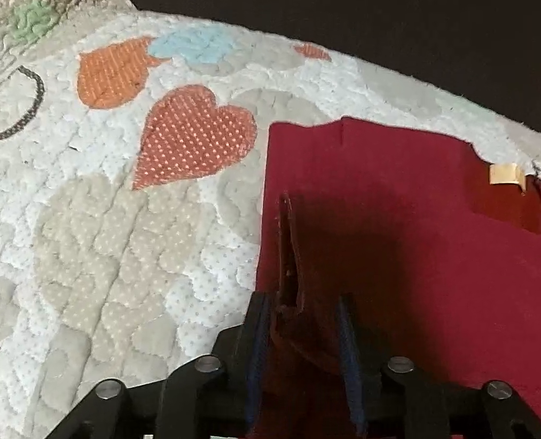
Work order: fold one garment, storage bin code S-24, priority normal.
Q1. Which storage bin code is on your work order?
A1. Bin code S-24

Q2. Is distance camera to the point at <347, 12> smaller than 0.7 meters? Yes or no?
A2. yes

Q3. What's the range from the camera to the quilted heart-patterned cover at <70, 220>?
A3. about 0.18 meters

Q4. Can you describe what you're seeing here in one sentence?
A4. A dark red piece of clothing lies on a white quilted surface printed with hearts, with black gripper parts at the bottom of the view.

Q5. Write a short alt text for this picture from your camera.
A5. Dark gripper fingers reach toward a deep red garment on a pale quilted cover.

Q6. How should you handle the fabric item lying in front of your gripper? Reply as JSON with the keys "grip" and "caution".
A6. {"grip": "pinch a raised fold or edge gently", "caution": "avoid catching the bedding underneath"}

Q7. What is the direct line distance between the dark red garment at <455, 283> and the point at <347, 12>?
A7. about 0.30 meters

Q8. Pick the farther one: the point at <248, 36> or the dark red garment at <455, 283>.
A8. the point at <248, 36>

